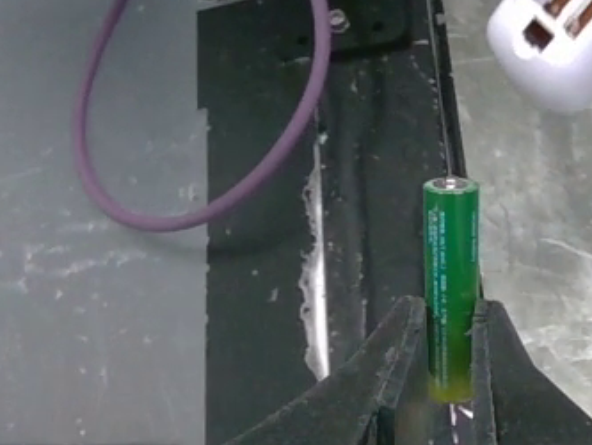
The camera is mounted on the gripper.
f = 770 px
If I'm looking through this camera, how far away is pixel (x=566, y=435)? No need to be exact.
That's 3 inches.
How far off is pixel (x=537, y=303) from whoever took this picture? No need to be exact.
13 inches, roughly.
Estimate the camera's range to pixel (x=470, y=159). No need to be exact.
Its depth is about 14 inches.
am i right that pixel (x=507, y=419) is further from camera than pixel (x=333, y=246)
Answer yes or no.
No.
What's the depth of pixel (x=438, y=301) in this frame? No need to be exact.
Pixel (x=438, y=301) sits about 5 inches away.
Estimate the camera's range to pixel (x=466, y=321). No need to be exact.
I'd estimate 5 inches.
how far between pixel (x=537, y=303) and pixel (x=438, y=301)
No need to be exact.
8 inches
